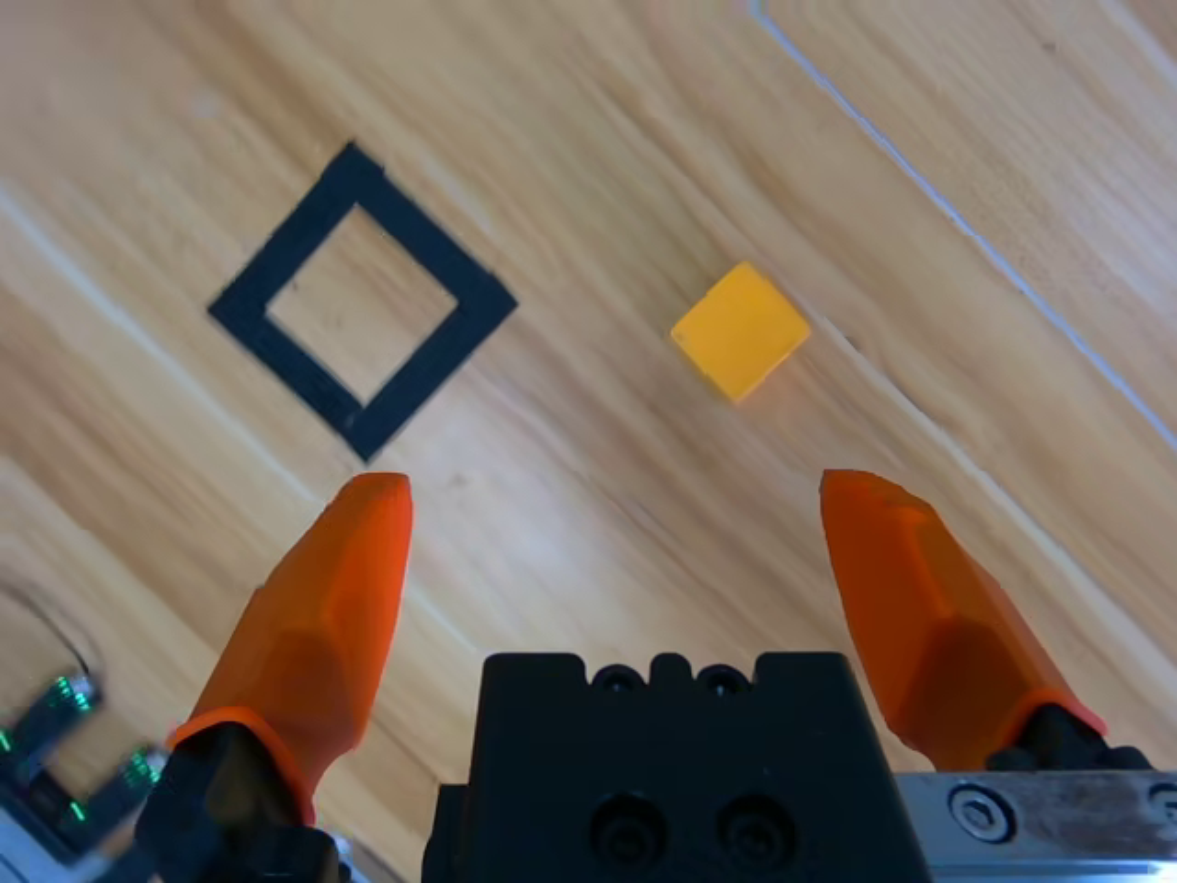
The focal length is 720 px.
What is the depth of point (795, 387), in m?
0.314
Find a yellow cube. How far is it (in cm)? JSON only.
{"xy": [742, 330], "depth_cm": 27.4}
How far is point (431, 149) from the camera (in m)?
0.311
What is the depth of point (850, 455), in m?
0.316
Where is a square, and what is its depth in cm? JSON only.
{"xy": [354, 183], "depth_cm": 31.5}
